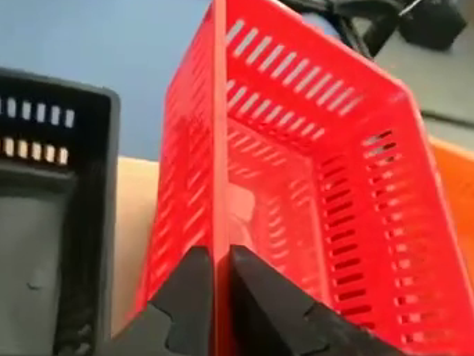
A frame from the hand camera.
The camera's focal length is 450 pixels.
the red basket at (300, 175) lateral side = right
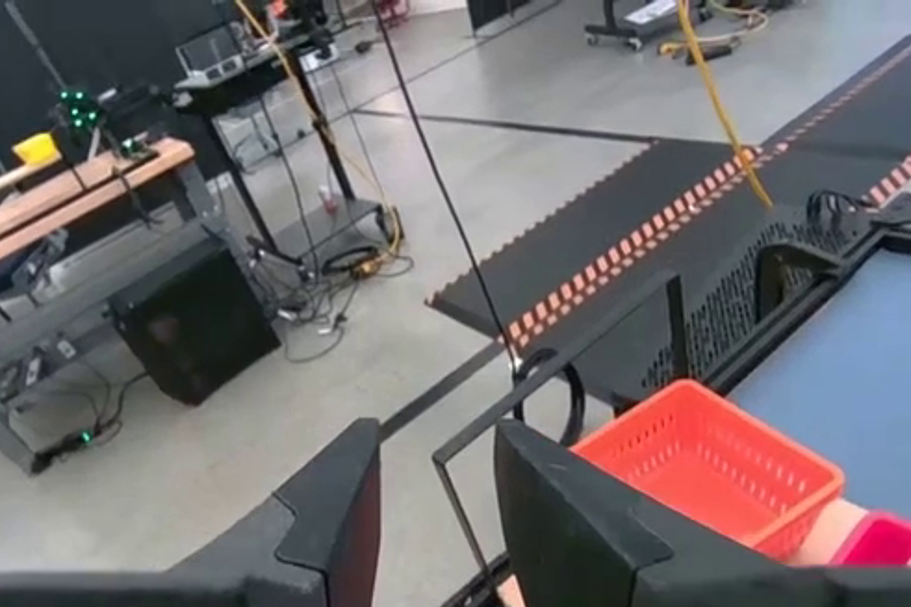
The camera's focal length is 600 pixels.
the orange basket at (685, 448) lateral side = right
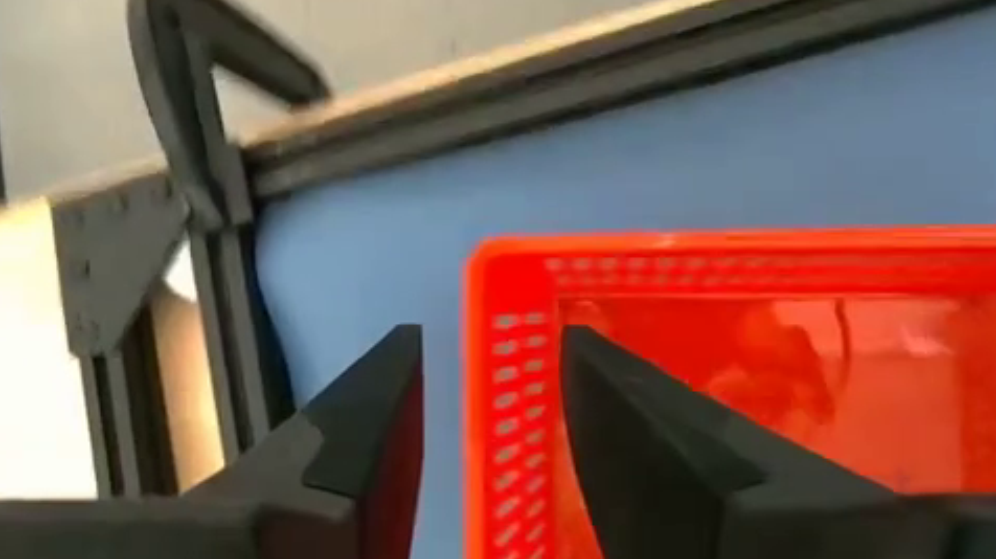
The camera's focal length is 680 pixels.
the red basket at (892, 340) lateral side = right
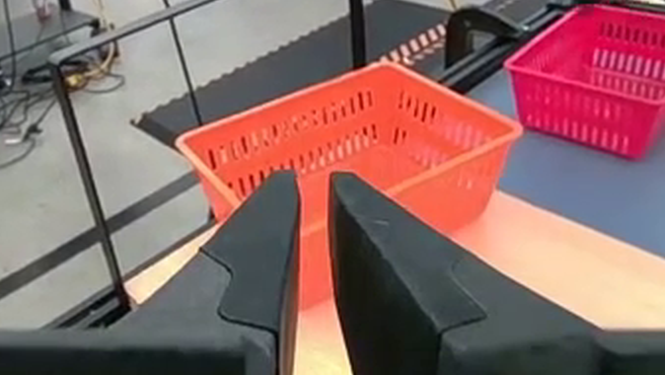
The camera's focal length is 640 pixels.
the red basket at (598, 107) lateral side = right
